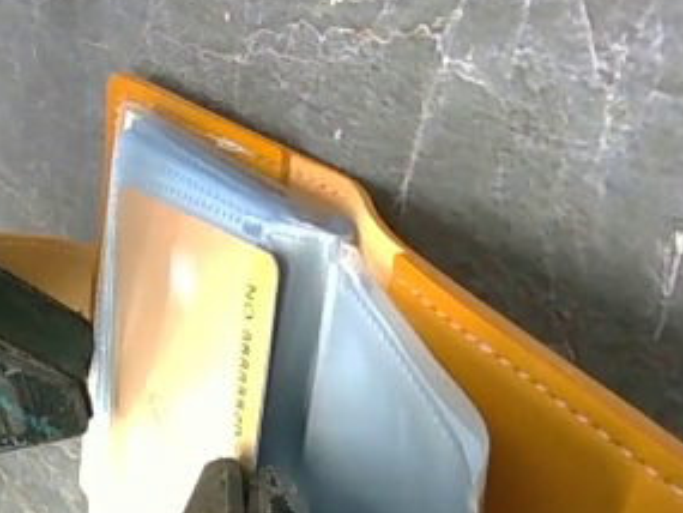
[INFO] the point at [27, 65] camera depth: 0.234 m.
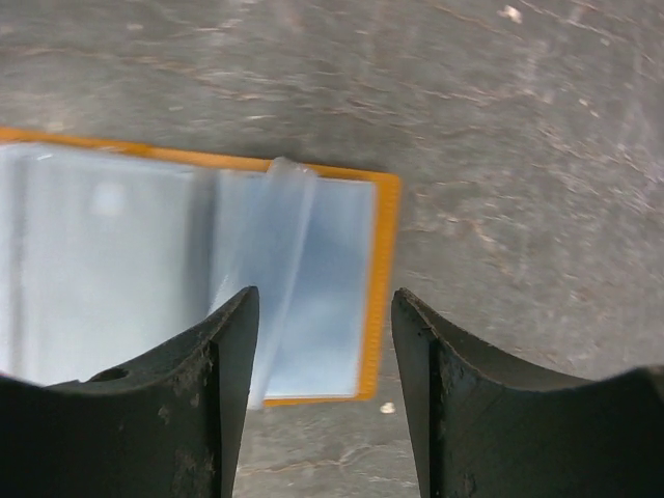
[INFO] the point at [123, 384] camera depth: 0.068 m.
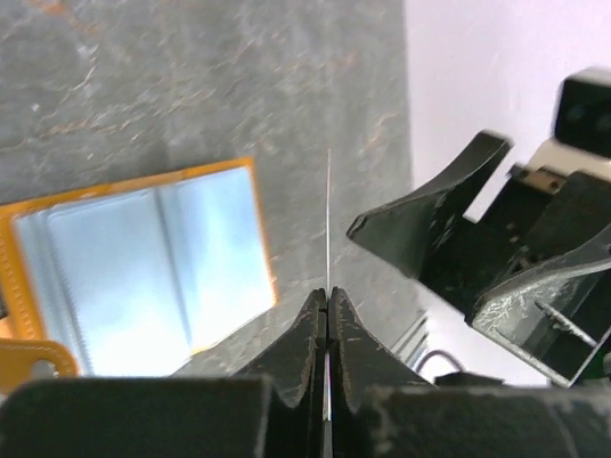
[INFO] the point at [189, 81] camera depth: 0.273 m.
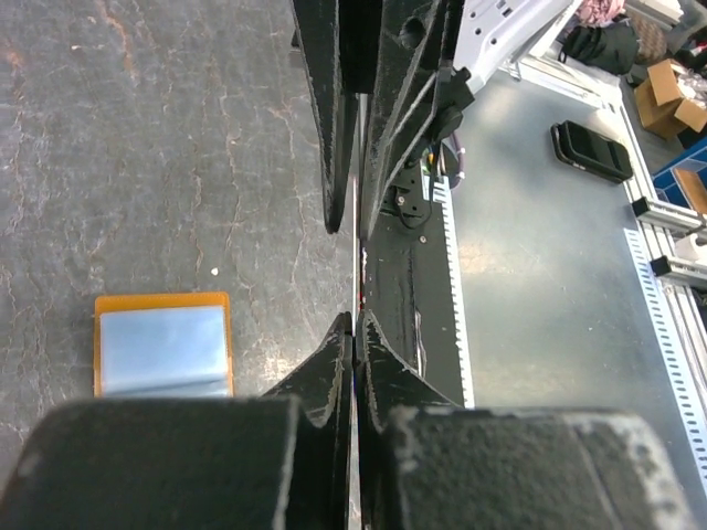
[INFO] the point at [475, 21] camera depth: 0.425 m.
